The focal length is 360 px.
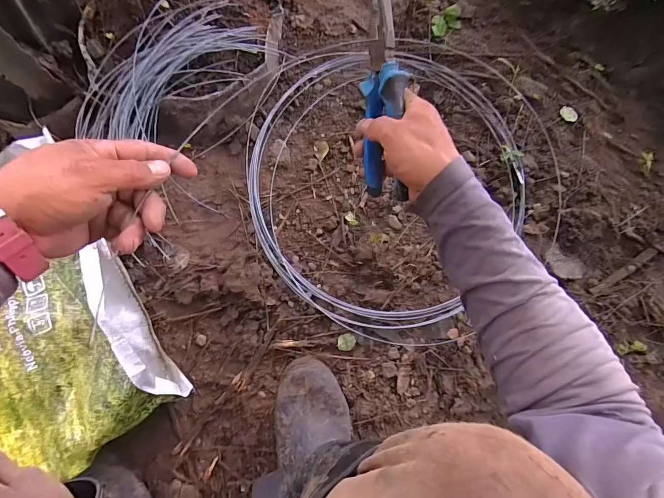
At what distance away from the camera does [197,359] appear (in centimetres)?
58.4

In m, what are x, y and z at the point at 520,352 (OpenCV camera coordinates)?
(0.168, 0.092, 0.323)

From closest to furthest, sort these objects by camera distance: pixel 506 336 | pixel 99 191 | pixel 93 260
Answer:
pixel 99 191
pixel 506 336
pixel 93 260

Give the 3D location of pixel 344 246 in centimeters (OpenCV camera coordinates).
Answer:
(2.2, -0.4, 63.4)

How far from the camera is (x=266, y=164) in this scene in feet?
2.07

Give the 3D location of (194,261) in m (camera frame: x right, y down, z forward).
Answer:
(-0.223, 0.021, 0.589)

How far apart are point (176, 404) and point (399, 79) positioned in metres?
0.56

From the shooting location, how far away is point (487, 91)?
674mm

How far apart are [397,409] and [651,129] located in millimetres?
683

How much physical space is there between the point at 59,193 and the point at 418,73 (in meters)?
0.63

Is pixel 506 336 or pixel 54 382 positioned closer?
pixel 506 336

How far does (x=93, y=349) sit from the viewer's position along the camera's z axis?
49.1 centimetres

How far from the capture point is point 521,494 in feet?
0.60

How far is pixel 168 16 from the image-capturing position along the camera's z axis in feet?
1.81

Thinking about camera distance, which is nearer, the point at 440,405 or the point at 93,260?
the point at 93,260

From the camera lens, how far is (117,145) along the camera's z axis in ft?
0.96

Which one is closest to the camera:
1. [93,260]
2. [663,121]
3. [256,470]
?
[93,260]

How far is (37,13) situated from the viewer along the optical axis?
0.52 metres

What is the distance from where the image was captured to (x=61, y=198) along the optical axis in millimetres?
246

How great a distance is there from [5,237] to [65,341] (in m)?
0.32

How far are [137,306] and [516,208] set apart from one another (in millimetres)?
642

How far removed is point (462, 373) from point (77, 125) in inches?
28.25

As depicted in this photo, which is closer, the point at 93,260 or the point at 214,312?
the point at 93,260
